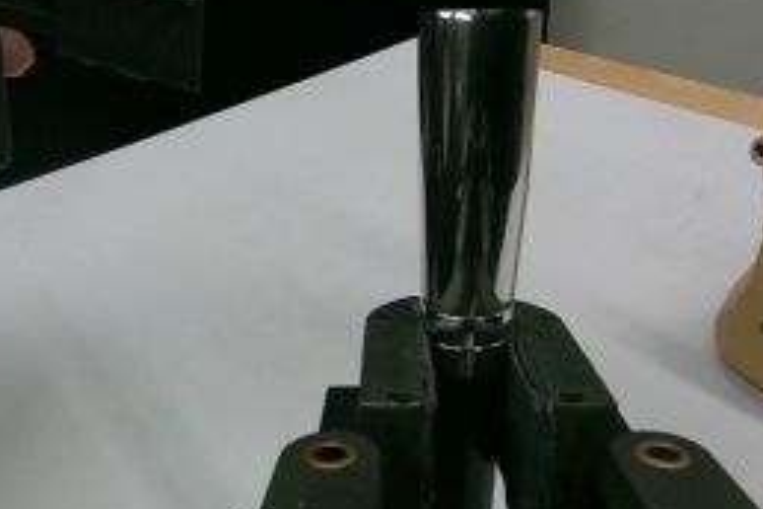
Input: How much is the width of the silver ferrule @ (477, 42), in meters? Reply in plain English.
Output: Measured across, the silver ferrule @ (477, 42) comes to 0.012 meters.
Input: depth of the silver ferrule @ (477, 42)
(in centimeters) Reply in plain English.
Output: The distance from the camera to the silver ferrule @ (477, 42) is 6.8 centimeters.
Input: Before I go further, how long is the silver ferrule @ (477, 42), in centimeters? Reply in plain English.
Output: The true length of the silver ferrule @ (477, 42), not its pixel size, is 4.3 centimeters.
